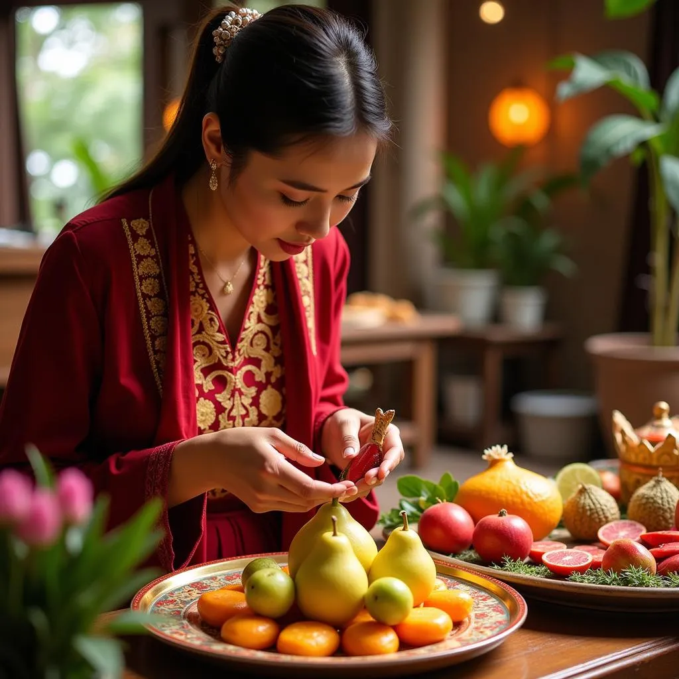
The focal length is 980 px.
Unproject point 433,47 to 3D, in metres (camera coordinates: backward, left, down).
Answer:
(-5.49, -0.53, -1.64)

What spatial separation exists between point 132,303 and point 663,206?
3.18 m

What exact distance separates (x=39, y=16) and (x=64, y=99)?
0.66 meters

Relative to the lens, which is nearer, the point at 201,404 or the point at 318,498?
the point at 318,498

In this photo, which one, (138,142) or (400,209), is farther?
(138,142)

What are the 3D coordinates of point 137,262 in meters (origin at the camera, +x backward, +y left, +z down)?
(-1.35, 0.28, -0.11)

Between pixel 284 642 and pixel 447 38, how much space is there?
5.71 m

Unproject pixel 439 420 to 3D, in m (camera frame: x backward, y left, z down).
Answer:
(-5.73, -0.59, 0.48)

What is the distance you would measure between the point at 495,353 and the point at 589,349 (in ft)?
3.25

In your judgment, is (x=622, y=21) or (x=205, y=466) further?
(x=622, y=21)

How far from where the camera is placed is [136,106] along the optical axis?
7629mm

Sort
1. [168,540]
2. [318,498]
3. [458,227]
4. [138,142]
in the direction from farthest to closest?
[138,142]
[458,227]
[168,540]
[318,498]

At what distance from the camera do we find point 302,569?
3.17 feet

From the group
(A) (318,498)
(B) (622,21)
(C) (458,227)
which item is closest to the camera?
(A) (318,498)

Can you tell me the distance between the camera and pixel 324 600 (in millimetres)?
941

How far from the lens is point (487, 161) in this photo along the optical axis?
6.07 metres

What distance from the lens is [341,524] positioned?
102cm

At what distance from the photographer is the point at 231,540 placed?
142 cm

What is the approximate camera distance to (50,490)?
0.67 metres

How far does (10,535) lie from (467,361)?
18.3ft

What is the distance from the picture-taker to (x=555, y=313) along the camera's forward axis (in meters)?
5.79

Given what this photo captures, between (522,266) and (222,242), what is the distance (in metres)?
4.15

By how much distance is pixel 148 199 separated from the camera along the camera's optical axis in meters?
1.40
